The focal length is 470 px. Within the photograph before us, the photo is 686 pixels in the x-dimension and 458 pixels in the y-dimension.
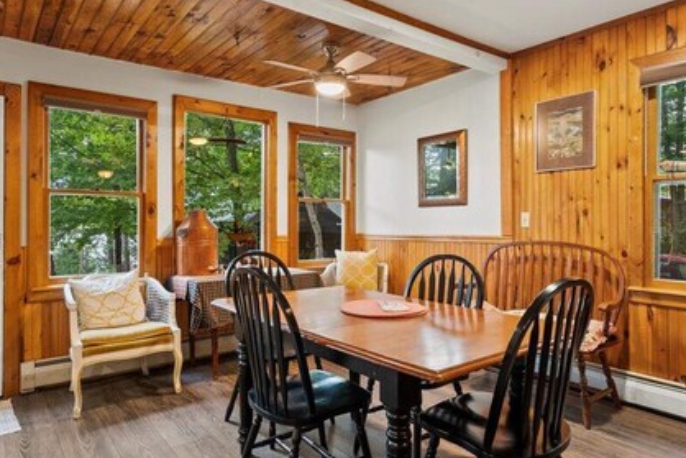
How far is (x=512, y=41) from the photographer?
12.1 feet

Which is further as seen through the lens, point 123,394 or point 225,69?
point 225,69

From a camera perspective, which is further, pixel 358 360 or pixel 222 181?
pixel 222 181

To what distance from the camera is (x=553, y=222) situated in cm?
366

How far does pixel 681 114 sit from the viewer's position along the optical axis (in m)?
3.07

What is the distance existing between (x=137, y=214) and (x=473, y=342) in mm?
3230

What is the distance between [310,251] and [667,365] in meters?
3.30

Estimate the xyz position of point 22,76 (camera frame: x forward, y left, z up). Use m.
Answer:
(3.45, 2.39, 1.14)

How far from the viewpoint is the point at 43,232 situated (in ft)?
11.7

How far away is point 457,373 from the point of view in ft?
4.85

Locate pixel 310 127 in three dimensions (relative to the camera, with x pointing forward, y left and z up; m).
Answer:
(5.07, 0.35, 1.10)

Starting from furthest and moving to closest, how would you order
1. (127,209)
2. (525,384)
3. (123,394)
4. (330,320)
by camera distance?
(127,209)
(123,394)
(330,320)
(525,384)

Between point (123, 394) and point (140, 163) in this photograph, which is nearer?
point (123, 394)

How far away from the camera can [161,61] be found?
3917 mm

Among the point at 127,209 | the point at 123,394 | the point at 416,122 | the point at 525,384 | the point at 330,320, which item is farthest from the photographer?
the point at 416,122

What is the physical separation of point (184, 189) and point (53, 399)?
192 cm

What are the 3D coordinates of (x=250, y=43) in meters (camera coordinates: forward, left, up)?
(3.55, 0.71, 1.41)

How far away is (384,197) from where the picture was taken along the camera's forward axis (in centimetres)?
521

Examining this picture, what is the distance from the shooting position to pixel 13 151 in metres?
3.39

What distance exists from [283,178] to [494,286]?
7.67 feet

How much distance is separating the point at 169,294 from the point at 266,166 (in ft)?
5.72

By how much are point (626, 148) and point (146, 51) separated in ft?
11.9

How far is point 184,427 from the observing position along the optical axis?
281 cm
